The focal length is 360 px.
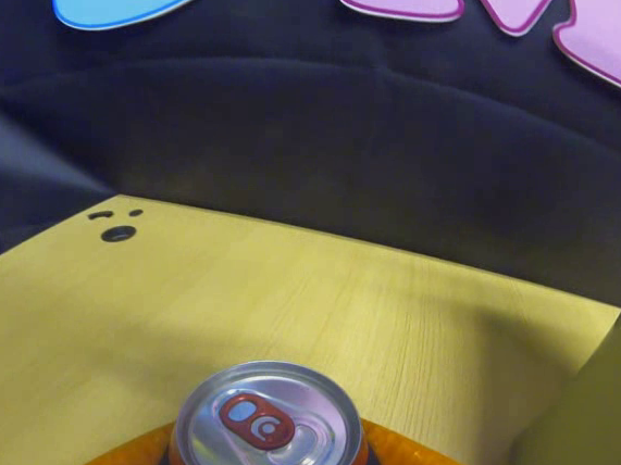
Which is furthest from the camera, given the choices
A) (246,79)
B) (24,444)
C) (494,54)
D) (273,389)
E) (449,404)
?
(246,79)

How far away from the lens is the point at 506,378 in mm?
270

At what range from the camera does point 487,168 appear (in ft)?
1.17

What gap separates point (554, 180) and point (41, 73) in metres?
0.75

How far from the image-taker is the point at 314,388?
0.314ft

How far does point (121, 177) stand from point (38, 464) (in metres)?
0.56

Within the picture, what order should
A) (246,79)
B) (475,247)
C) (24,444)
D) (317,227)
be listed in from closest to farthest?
(24,444) < (246,79) < (475,247) < (317,227)

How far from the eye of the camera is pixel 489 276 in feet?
1.47

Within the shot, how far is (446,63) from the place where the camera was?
294 mm

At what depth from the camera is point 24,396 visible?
0.19 metres

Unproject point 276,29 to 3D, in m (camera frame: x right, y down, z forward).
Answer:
(-0.026, -0.253, 0.319)

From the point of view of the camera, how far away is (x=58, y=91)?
424 millimetres

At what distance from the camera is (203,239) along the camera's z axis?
48.6cm

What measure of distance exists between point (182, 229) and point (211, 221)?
54 millimetres

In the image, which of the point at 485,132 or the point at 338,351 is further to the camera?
the point at 485,132

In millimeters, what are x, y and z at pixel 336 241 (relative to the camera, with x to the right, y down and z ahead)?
(38, 15, 507)

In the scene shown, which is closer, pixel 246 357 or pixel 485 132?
pixel 246 357

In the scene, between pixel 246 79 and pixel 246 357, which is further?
pixel 246 79

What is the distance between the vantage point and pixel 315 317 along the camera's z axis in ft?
1.12

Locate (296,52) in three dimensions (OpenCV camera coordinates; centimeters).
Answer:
(-0.8, -22.4, 33.5)

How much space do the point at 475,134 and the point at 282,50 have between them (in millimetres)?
228

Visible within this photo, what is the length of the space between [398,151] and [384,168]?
0.03m

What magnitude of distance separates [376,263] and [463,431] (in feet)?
0.90
